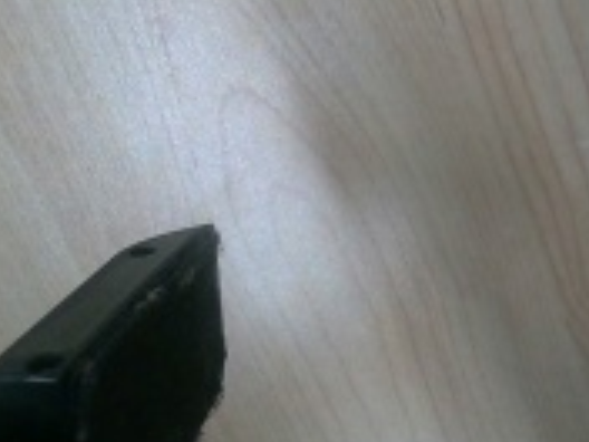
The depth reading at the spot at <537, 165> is 5.7 inches.
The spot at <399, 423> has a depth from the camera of 6.4 inches.
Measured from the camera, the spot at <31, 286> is 6.6 inches away.
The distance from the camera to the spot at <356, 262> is 6.1 inches.
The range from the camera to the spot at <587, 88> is 5.5 inches.
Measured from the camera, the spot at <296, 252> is 6.2 inches away.
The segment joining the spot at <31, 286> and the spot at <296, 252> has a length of 2.3 inches.
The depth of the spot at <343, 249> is 6.1 inches.
